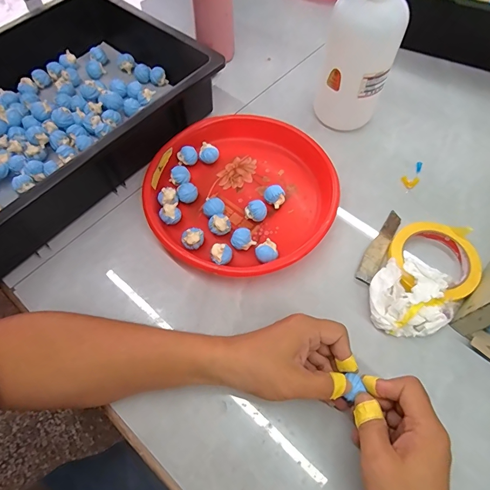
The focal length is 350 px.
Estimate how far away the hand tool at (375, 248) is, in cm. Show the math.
Opposite edges: (396, 213), (360, 281)
Actual span across the line of sight: about 10.0 cm
Span in pixels = sqrt((396 - 360)^2 + (281 - 213)^2) = 77 px
Depth = focal length * actual span / span in pixels = 350 * 10.0 / 77 = 45.5 cm
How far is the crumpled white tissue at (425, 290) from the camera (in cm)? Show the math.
Opposite edges: (369, 303), (456, 303)
Actual span across the line of sight: about 10.0 cm
Span in pixels = 456 - 369 = 87 px
Depth = focal length * actual span / span in pixels = 350 * 10.0 / 87 = 40.2 cm
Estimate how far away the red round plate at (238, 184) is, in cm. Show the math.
Opposite edges: (141, 195), (340, 195)
Actual span across the line of sight: about 27.4 cm
Span in pixels = 340 - 141 = 199 px
Depth = focal length * actual span / span in pixels = 350 * 27.4 / 199 = 48.2 cm
